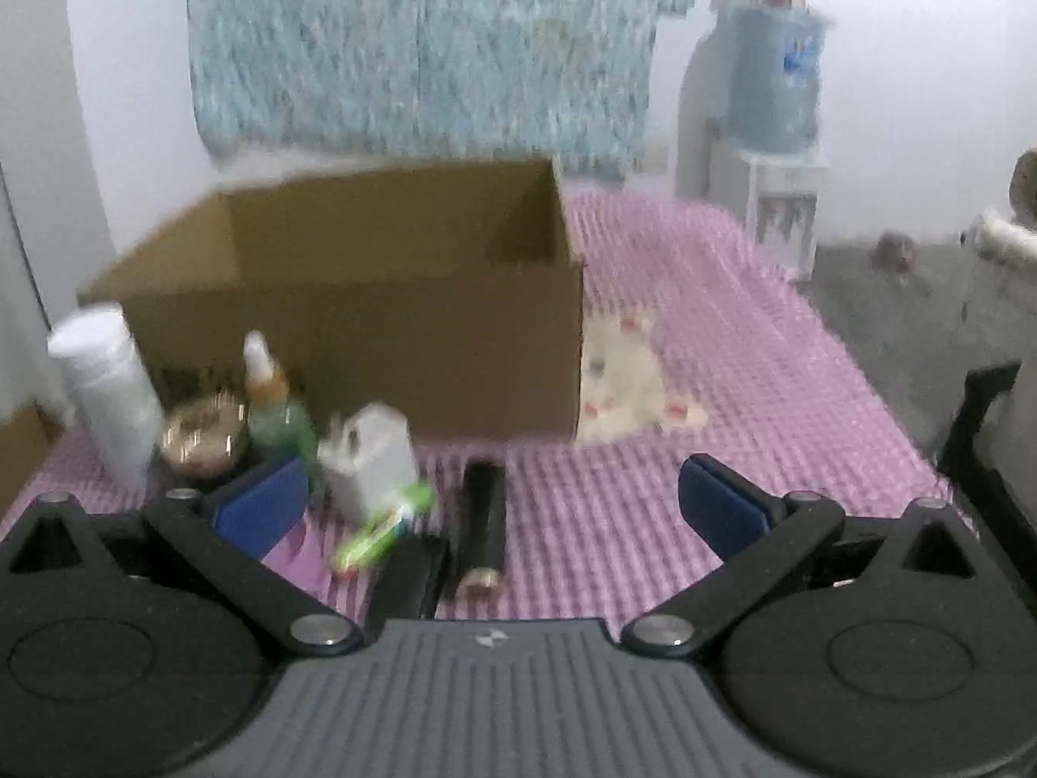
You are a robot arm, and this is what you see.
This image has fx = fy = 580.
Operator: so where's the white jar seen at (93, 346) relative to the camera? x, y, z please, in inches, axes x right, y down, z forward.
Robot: [-8.4, 0.3, 9.9]
